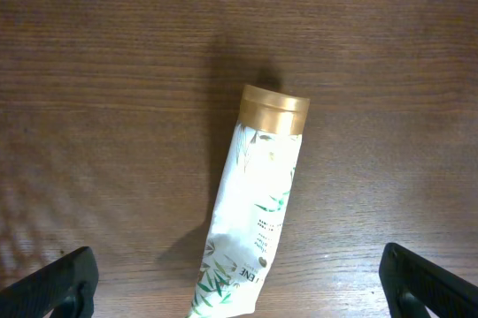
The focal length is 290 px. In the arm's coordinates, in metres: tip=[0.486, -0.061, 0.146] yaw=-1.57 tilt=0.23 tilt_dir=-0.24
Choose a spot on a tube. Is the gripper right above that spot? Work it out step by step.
Tube: pixel (256, 181)
Spot straight below the gripper: (230, 167)
Gap right in the picture ≈ 0.018 m
Gap up in the picture ≈ -0.007 m
Picture right, in the arm's axes = (cos(yaw), sin(yaw)) = (cos(-1.57), sin(-1.57)) = (0.001, -1.000)
Picture up, in the arm's axes = (-sin(yaw), cos(yaw)) = (1.000, 0.001)
Move = gap right · picture right + gap up · picture up = 0.018 · (0.001, -1.000) + (-0.007) · (1.000, 0.001) = (-0.007, -0.018) m
Target = tip + move = (0.486, -0.061) + (-0.007, -0.018) = (0.479, -0.079) m
Length of the move = √((-0.007)² + (-0.018)²) = 0.019 m
Lined up (within 0.02 m)? 0.019 < 0.02, so yes
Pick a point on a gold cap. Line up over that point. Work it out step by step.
Gold cap: pixel (273, 110)
Spot straight below the gripper: (230, 167)
Gap right in the picture ≈ 0.028 m
Gap up in the picture ≈ 0.043 m
Picture right, in the arm's axes = (cos(yaw), sin(yaw)) = (cos(-1.57), sin(-1.57)) = (0.001, -1.000)
Picture up, in the arm's axes = (-sin(yaw), cos(yaw)) = (1.000, 0.001)
Move = gap right · picture right + gap up · picture up = 0.028 · (0.001, -1.000) + 0.043 · (1.000, 0.001) = (0.043, -0.028) m
Target = tip + move = (0.486, -0.061) + (0.043, -0.028) = (0.529, -0.089) m
Length of the move = √(0.043² + (-0.028)²) = 0.051 m
Lined up already (within 0.02 m)? 0.051 ≥ 0.02, so no
